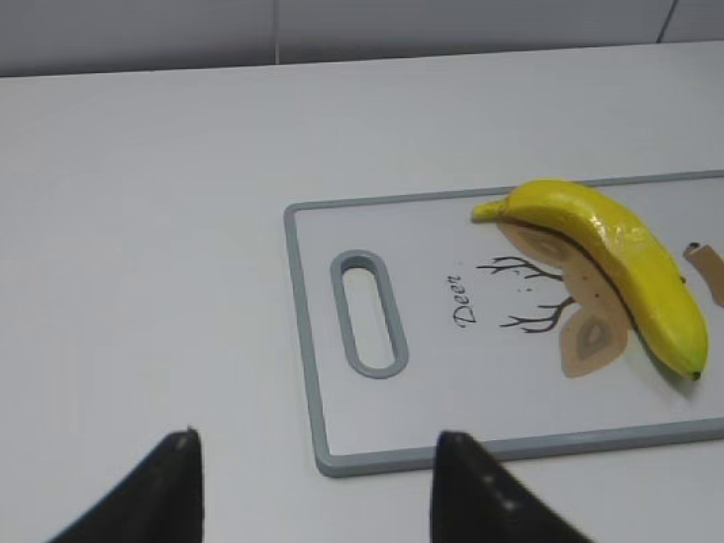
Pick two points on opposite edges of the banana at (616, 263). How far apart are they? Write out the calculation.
True span ≈ 16.0 cm
Endpoints: (515, 188), (707, 332)
Apparent span = sqrt((707 - 515)^2 + (332 - 188)^2) = 240 px
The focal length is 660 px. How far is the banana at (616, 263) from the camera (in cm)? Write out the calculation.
Distance = focal length * true span / apparent span = 660 * 16.0 / 240 = 44.0 cm
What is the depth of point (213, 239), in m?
0.50
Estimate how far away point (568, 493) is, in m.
0.36
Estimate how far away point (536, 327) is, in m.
0.43
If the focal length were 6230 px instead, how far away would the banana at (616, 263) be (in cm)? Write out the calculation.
Distance = focal length * true span / apparent span = 6230 * 16.0 / 240 = 415.3 cm
